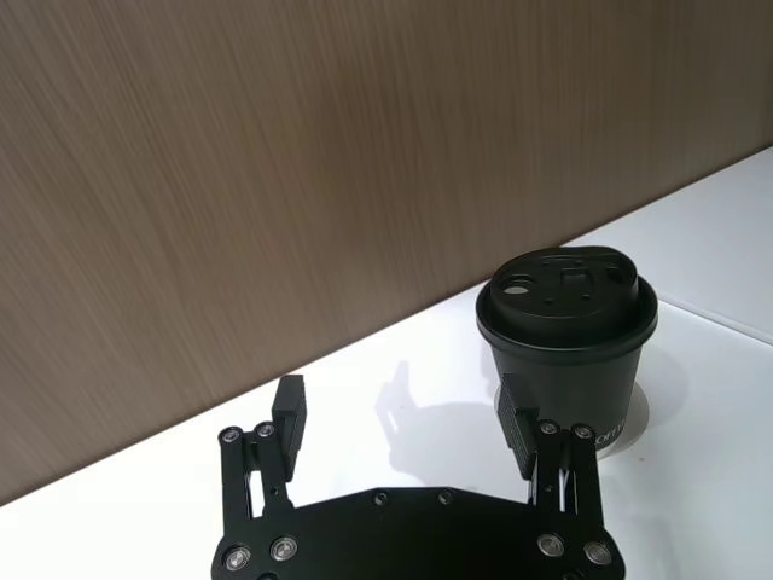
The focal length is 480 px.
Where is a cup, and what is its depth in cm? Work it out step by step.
Pixel: (568, 314)
Edge pixels: (477, 307), (638, 359)
Apparent size = √((638 − 477)² + (359 − 307)²) = 169 px
True size ≈ 8.1 cm
Distance = focal length × true size / apparent size = 480 × 8.1 / 169 = 23.0 cm
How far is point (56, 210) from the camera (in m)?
0.29
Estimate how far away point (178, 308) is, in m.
0.34
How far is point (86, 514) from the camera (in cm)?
29.6
